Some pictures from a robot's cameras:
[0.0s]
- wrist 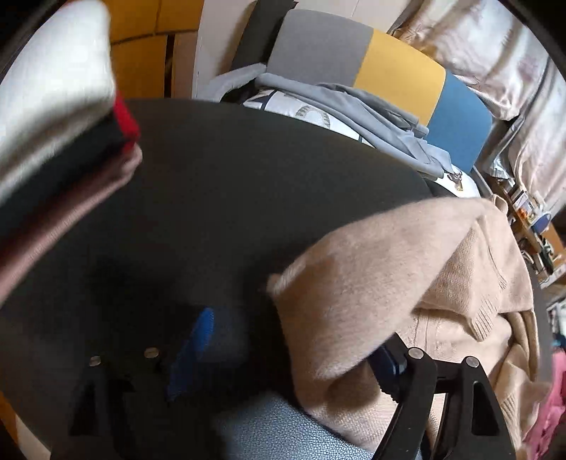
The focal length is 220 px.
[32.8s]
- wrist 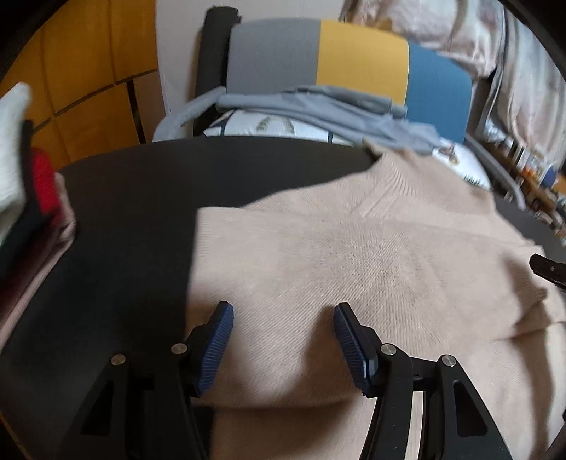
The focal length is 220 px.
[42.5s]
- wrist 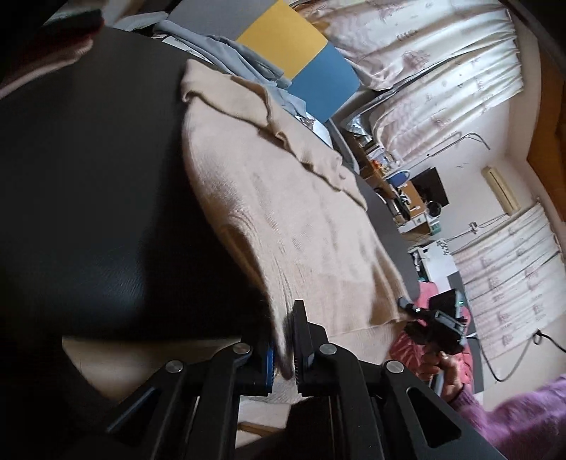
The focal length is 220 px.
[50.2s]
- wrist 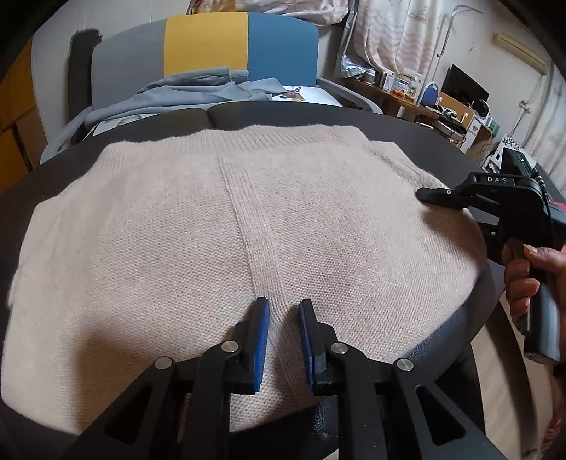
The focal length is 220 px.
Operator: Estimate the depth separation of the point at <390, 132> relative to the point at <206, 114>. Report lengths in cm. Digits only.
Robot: 6.5
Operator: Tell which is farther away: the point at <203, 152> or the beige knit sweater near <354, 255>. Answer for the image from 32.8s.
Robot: point at <203, 152>
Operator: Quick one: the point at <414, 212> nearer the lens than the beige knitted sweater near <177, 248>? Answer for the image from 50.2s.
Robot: no
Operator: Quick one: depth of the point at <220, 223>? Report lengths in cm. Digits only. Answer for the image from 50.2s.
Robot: 13.2
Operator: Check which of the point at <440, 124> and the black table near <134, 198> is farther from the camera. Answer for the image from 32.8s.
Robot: point at <440, 124>
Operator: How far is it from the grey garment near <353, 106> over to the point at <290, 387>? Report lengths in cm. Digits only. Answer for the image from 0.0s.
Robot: 78.8
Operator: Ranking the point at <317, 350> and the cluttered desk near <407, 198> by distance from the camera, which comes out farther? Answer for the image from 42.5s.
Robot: cluttered desk near <407, 198>
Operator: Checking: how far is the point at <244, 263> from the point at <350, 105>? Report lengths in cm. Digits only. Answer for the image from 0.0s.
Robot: 71.9
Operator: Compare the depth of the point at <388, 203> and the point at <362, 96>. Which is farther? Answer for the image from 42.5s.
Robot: point at <388, 203>
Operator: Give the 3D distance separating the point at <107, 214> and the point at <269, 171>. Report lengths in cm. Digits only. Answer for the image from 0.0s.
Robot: 16.2
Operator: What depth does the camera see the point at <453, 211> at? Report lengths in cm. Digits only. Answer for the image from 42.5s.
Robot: 229.2
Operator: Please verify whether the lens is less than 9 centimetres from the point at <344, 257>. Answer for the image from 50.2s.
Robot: no
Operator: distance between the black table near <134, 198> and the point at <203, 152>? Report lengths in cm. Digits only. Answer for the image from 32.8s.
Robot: 12.5
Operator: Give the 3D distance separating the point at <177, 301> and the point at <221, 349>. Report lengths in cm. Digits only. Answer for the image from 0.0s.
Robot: 4.0
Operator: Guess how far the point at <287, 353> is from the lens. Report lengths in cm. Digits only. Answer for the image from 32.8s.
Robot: 10.8
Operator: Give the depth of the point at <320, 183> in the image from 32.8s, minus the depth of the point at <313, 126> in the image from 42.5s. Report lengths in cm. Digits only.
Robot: -74.0
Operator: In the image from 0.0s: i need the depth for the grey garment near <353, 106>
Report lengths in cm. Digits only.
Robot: 60.4
